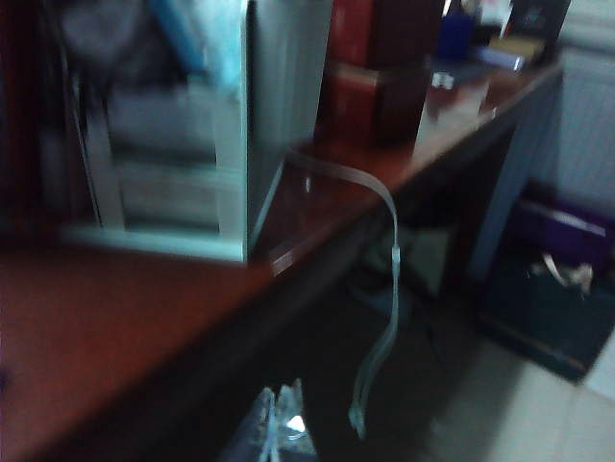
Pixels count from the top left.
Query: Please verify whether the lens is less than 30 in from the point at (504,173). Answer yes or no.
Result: No
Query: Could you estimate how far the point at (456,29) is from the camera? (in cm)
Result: Approx. 94.0 cm
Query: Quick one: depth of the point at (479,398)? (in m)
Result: Approx. 1.148 m
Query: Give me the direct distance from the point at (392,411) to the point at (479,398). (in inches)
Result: Approx. 9.4 in
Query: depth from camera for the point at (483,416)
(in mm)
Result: Approx. 1105 mm
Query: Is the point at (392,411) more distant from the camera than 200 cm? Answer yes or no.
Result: No
